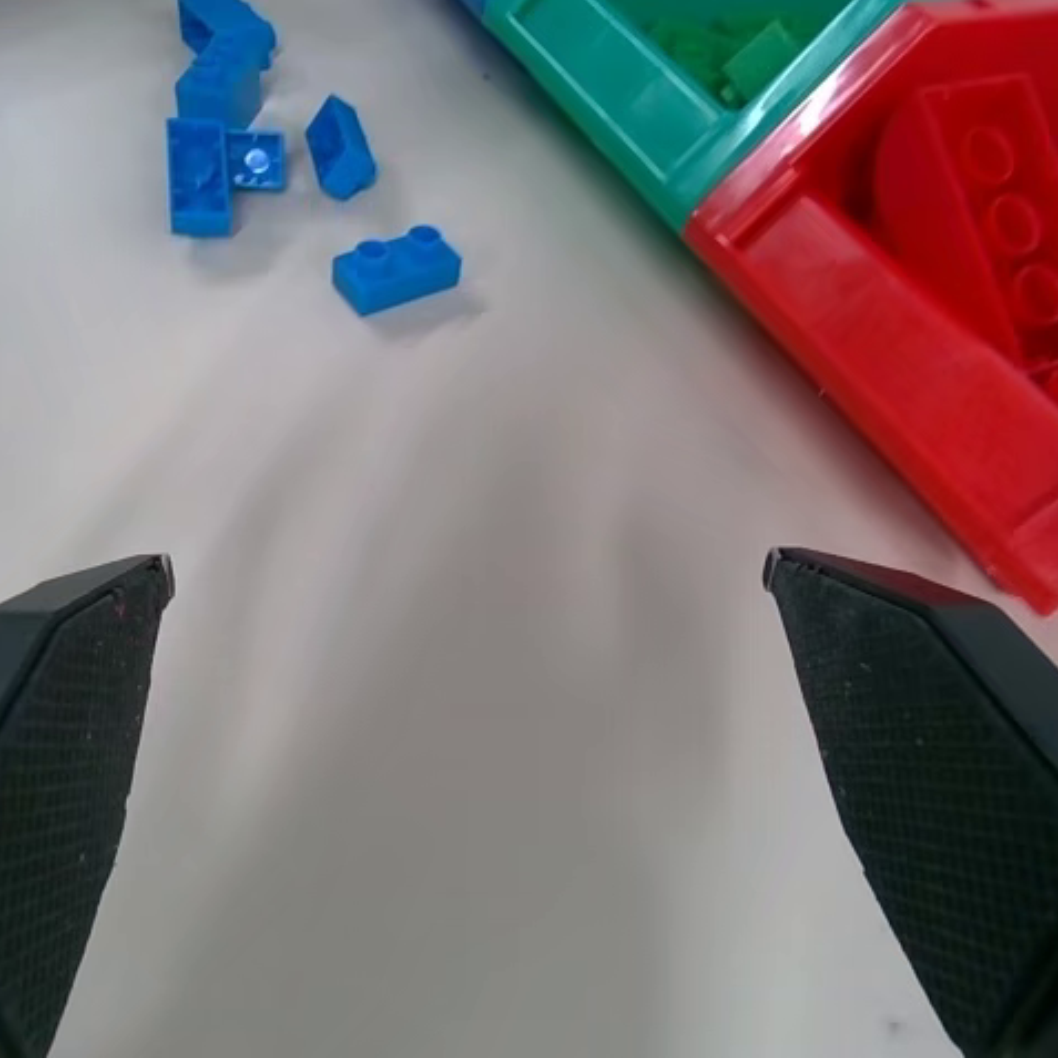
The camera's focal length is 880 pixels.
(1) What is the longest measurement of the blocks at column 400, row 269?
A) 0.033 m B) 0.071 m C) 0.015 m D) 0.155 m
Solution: A
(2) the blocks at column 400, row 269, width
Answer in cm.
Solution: 1.8 cm
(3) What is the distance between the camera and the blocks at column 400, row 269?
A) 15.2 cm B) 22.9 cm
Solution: B
